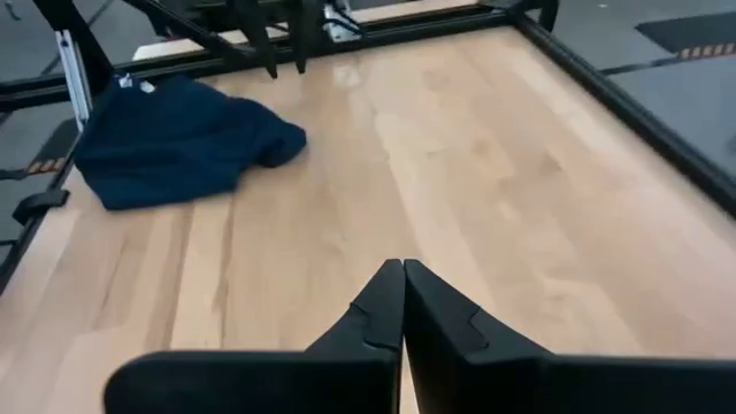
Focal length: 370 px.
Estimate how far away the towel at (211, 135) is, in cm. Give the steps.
Real size ≈ 29.5 cm
Edges: (76, 148), (300, 127)
Apparent size = √((300 - 76)² + (148 - 127)²) = 225 px
Distance = focal length · real size / apparent size = 370 · 29.5 / 225 = 48.5 cm
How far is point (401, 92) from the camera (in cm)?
55.7
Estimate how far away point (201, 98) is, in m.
0.515
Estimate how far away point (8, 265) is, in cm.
39.5
